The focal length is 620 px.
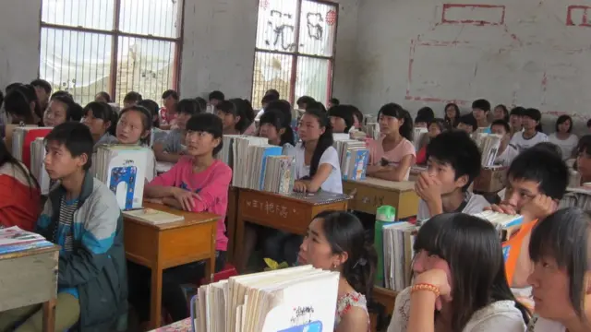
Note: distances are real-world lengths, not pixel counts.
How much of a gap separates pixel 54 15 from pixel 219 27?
7.20 feet

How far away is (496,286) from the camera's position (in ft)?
5.07

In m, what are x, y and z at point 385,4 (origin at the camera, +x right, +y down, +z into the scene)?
(1.47, -2.64, 10.03)

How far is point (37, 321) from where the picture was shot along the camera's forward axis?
232 centimetres

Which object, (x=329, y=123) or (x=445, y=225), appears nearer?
(x=445, y=225)

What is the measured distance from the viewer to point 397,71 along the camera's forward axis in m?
9.91

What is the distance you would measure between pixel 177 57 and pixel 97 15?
1.19m

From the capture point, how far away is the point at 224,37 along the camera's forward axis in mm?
8227

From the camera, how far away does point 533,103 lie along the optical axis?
862cm

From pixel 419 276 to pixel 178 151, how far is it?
3957mm

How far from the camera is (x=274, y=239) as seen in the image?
3.99m

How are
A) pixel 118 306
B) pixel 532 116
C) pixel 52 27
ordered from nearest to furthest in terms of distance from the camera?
pixel 118 306, pixel 52 27, pixel 532 116

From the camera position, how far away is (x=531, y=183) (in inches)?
92.1

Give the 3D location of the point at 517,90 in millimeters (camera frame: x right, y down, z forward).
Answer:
(3160, -1071, 8758)

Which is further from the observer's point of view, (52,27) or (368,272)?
(52,27)

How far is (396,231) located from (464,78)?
7576mm

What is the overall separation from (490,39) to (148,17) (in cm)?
488

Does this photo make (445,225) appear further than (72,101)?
No

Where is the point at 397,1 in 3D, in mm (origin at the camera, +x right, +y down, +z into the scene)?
(1642, -2653, 9906)

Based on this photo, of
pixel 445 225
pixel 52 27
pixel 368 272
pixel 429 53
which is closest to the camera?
pixel 445 225

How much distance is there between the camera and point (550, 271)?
118 cm

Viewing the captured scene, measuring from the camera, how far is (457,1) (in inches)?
362

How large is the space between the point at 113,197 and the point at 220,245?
837 mm
